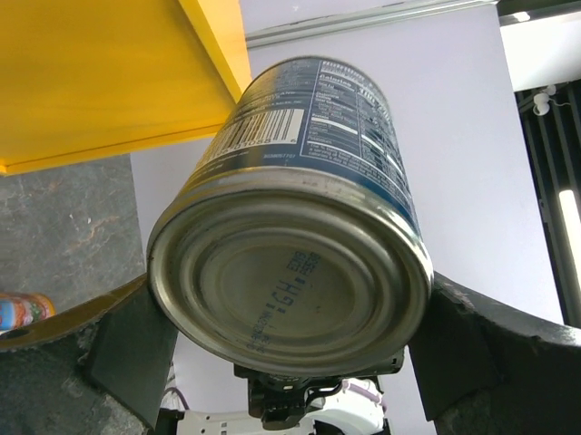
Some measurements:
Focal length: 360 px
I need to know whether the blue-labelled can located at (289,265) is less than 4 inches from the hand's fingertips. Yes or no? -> yes
